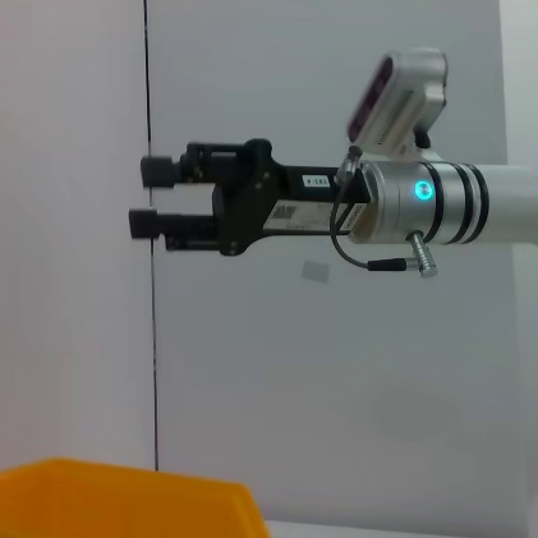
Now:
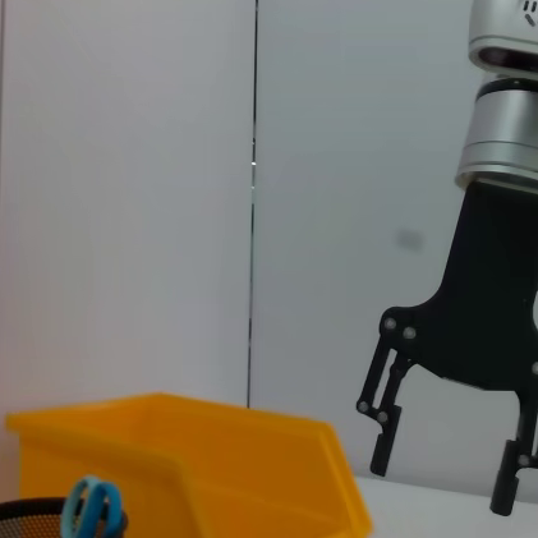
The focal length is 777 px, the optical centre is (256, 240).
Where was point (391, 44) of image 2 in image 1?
[285, 73]
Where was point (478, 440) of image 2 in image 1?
[390, 472]
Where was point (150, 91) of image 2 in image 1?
[34, 127]
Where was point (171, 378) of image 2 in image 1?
[69, 434]
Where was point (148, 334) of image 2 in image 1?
[42, 388]
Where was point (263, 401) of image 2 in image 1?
[169, 447]
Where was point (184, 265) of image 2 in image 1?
[79, 310]
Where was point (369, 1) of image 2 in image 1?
[261, 31]
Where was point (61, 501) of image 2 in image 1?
out of view
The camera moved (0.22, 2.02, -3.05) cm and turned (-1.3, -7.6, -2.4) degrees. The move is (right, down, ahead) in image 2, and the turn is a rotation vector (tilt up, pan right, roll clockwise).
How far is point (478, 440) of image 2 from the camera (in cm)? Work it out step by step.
Match in image 1: (390, 472)
Lens distortion: small
Without the rotation = (390, 472) rotated by (1.3, 7.6, 2.4) degrees = (488, 468)
Shift in y = 468 - 440 = 28 px
Pixels from centre = 468 - 240 = 228 px
Depth = (focal length * move down - pixels from centre * move ahead) / shift = (777 * 2.02 - 228 * (-3.05)) / 28 = (1569.54 - (-695.4)) / 28 = 2264.94 / 28 = 80.9 cm
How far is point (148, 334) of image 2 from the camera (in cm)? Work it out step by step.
Match in image 1: (42, 388)
Lens distortion: small
Without the rotation = (42, 388) rotated by (1.3, 7.6, 2.4) degrees = (145, 359)
Shift in y = 359 - 334 = 25 px
Pixels from centre = 359 - 240 = 119 px
Depth = (focal length * move down - pixels from centre * move ahead) / shift = (777 * 2.02 - 119 * (-3.05)) / 25 = (1569.54 - (-362.95)) / 25 = 1932.49 / 25 = 77.3 cm
